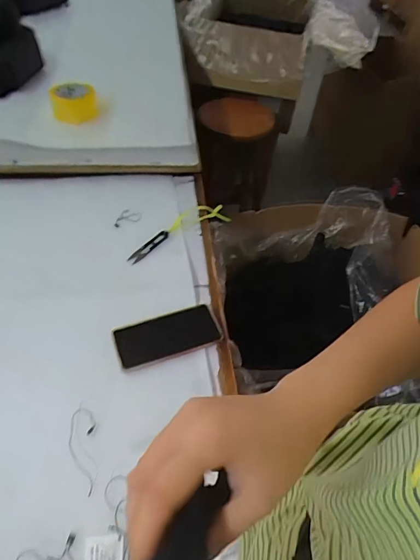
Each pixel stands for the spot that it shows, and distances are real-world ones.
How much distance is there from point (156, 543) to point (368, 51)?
2.042 m

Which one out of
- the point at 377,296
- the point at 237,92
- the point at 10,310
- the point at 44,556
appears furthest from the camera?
the point at 237,92

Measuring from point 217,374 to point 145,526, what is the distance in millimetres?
421

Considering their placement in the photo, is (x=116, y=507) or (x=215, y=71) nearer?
(x=116, y=507)

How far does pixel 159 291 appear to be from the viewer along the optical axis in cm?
74.0

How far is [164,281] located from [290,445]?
52.2cm

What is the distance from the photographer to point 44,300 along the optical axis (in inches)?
28.36

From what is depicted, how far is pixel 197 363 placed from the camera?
24.04 inches

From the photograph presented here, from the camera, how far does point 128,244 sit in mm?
800

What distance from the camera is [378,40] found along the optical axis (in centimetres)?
185.5

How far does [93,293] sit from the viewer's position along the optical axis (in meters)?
0.738

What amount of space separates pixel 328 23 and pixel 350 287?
3.554 ft

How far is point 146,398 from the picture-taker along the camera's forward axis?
56.4 centimetres

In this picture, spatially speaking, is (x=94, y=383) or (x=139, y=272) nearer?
(x=94, y=383)

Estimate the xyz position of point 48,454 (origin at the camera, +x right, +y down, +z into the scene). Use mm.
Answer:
(-217, 234, 535)

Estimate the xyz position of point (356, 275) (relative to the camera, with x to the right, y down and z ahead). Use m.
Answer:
(0.409, -0.013, 1.109)

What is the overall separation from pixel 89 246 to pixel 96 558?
514mm

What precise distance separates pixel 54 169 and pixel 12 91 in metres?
0.344

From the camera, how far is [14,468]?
1.753ft

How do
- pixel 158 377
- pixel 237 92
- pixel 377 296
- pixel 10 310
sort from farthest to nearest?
pixel 237 92, pixel 377 296, pixel 10 310, pixel 158 377

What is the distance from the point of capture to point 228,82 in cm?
154.9

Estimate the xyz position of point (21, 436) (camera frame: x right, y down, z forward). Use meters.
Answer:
(-0.268, 0.223, 0.567)

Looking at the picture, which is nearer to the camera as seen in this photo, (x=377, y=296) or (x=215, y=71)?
(x=377, y=296)
